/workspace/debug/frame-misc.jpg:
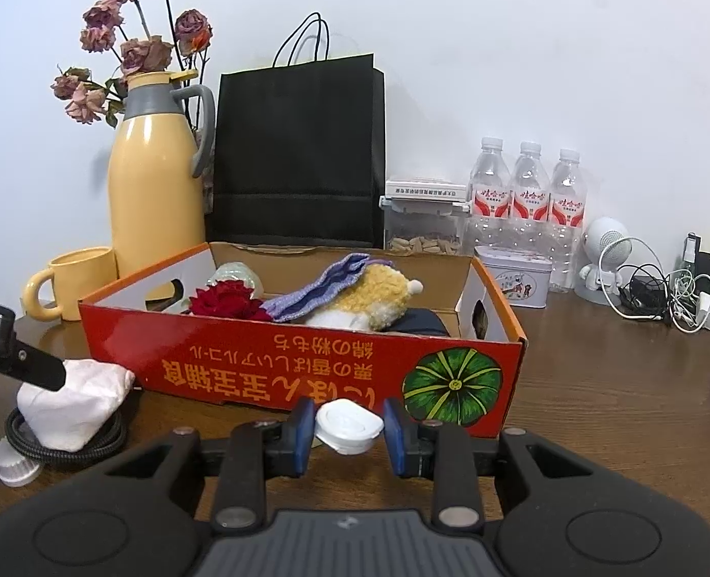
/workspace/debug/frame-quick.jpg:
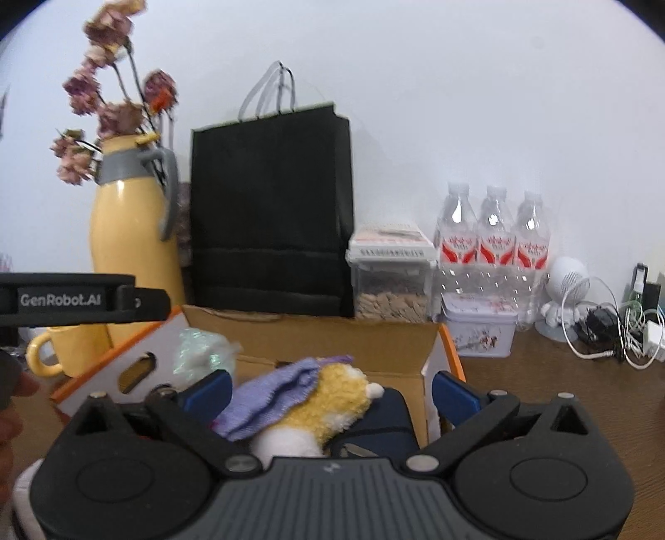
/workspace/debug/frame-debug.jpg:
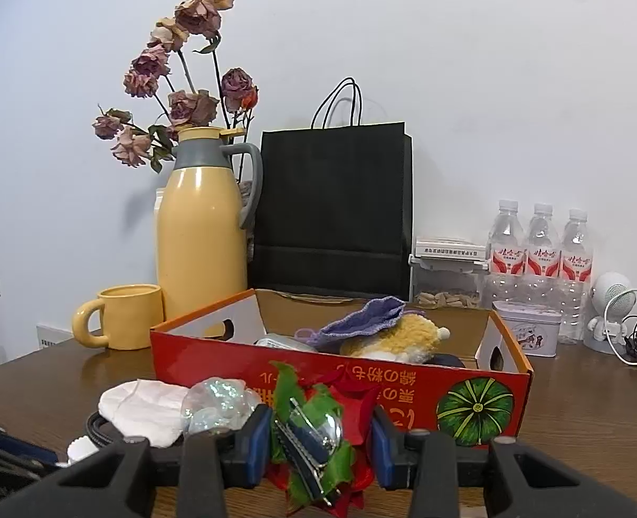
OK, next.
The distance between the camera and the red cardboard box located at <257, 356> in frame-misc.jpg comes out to 22.5 centimeters.
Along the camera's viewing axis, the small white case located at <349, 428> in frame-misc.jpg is 12.9 centimeters out.
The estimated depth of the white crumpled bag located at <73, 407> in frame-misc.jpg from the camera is 17.7 centimeters.
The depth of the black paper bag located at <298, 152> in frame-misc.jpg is 51.0 centimeters.
